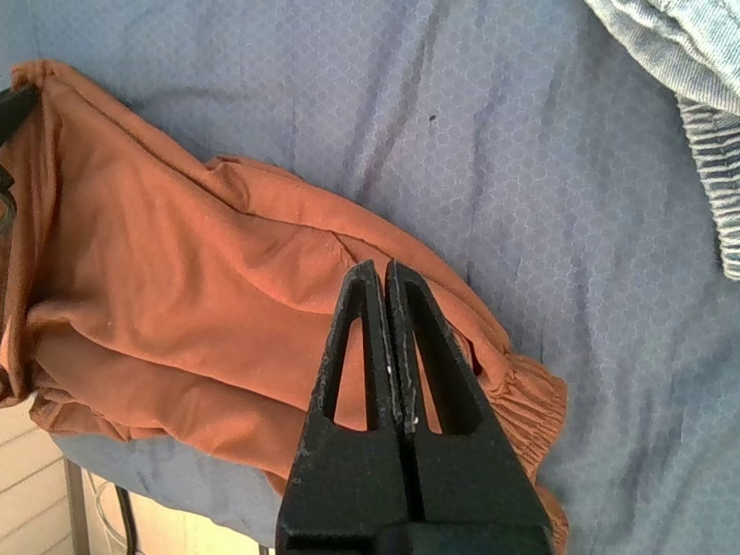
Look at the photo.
Tell me how far into the scene point [453, 237] sits, measured from the camera.
~300 millimeters.

Which is farther out, point [557, 201] or point [215, 22]?
Point [215, 22].

Which of these two is further from the camera: point [155, 126], point [701, 283]?
Point [155, 126].

Point [720, 215] to point [404, 218], how far?
~159 millimeters.

What distance is point [404, 218] from the camera at?
~308 millimeters.

Q: distance between point [215, 22] and point [701, 283]?
~329 millimeters.

Estimate the camera's range to point [720, 215].
~241 millimeters.

If you measured straight from point [557, 201] to point [155, 126] with a ruler, what would you get?
~282 millimeters.

